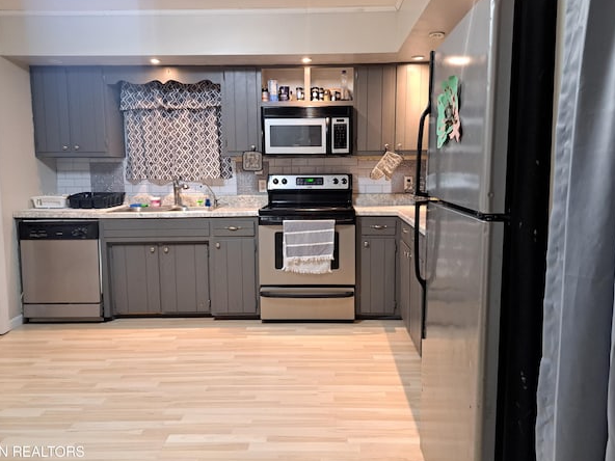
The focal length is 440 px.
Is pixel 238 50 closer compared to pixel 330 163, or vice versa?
pixel 238 50

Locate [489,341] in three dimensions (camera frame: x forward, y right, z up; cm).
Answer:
(120, 49, -30)

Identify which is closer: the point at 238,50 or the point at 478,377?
the point at 478,377

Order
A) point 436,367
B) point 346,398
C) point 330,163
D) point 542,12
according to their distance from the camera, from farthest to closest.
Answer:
point 330,163 > point 346,398 > point 436,367 > point 542,12

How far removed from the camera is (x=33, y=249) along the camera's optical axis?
3668mm

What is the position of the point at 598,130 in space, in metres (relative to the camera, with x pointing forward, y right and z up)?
(0.80, 0.53, 0.18)

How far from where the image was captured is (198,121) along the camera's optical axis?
4.08 metres

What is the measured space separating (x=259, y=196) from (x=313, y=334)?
144 centimetres

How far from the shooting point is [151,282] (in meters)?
3.76

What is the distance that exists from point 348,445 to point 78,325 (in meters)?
2.69

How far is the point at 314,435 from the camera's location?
2150mm

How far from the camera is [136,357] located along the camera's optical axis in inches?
121

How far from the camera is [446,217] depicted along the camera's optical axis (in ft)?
5.01

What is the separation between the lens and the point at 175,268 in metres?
3.75

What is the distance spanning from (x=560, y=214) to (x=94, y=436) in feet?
7.39

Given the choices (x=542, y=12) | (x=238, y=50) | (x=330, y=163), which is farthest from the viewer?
(x=330, y=163)

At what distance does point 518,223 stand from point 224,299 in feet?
9.64

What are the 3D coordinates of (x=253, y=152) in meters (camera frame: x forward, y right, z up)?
(3.97, -0.48, 0.70)

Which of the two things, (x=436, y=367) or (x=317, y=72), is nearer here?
(x=436, y=367)

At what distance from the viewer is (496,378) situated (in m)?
1.21

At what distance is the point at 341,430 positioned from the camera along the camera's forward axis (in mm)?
2190

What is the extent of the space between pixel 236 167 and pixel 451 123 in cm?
297

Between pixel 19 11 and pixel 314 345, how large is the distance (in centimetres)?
345
